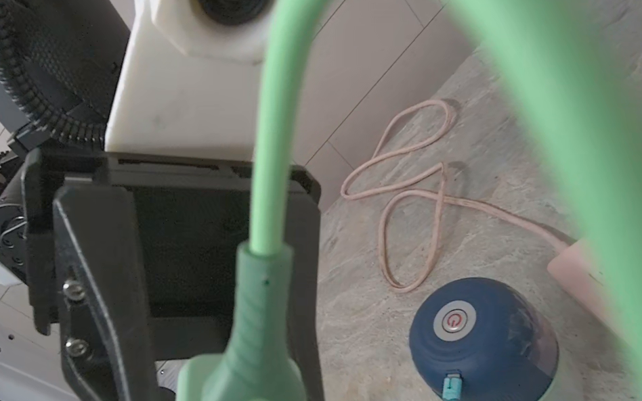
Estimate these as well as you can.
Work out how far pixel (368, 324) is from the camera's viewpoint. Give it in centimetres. It's 54.2cm away.
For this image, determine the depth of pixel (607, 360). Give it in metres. Looks like 0.368m.
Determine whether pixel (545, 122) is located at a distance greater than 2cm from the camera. Yes.
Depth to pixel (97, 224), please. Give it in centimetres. 13.0cm, roughly.
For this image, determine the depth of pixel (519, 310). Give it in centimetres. I'd say 31.3cm.
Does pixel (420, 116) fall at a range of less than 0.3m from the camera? No.
